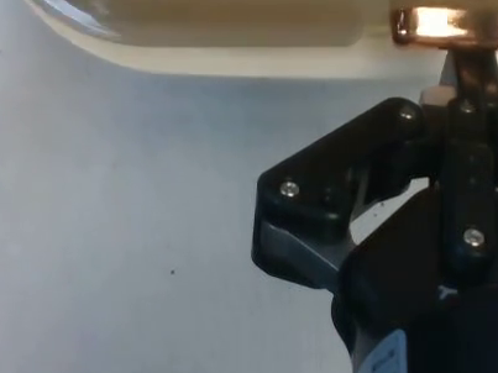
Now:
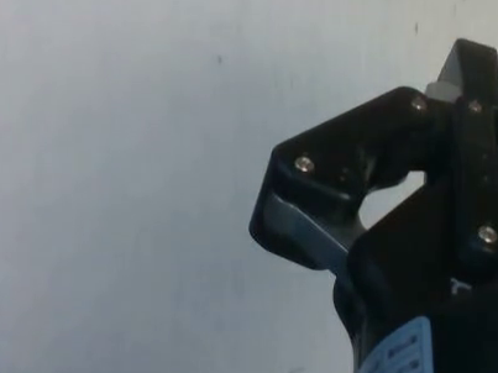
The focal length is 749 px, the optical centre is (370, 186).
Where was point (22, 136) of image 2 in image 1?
[7, 348]
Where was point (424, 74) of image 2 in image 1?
hidden
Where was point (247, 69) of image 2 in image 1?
[201, 279]
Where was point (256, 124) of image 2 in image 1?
[212, 324]
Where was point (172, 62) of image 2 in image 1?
[134, 278]
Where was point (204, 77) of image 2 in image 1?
[163, 288]
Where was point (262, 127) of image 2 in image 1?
[218, 327]
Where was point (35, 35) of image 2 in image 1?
[13, 263]
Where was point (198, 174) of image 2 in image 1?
[163, 371]
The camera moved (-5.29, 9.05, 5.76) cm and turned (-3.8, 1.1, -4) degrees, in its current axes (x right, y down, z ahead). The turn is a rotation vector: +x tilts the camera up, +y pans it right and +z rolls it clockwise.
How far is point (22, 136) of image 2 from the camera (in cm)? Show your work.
In image 1: (7, 348)
Lens distortion: small
Without the rotation = (7, 348) rotated by (3.8, -1.1, 4) degrees = (-16, 272)
Disparity in y = 272 - 136 = 136 px
Pixels from centre = 272 - 186 = 86 px
Depth = (focal length × move down - pixels from centre × move ahead) / disparity = (749 × 9.05 - 86 × 5.76) / 136 = (6778.45 - 495.36) / 136 = 6283.09 / 136 = 46.2 cm
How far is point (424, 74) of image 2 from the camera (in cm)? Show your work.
In image 1: hidden, so can't triangulate
Depth ≈ 44.0 cm
